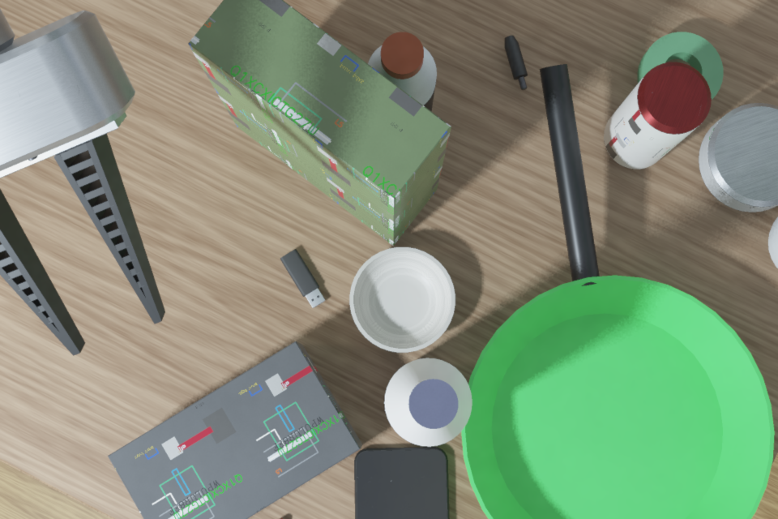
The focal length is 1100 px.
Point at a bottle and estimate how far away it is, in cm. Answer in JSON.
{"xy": [428, 402], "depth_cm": 66.2}
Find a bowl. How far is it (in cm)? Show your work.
Position in the image: (402, 299)
Opposite edges: (350, 300), (455, 300)
Apparent size = 455 − 350 = 105 px
True size ≈ 8.4 cm
Depth = focal length × true size / apparent size = 1100 × 8.4 / 105 = 88.0 cm
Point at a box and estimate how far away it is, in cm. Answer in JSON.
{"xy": [323, 111], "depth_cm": 69.1}
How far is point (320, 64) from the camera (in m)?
0.694
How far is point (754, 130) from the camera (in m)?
0.881
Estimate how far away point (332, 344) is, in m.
0.897
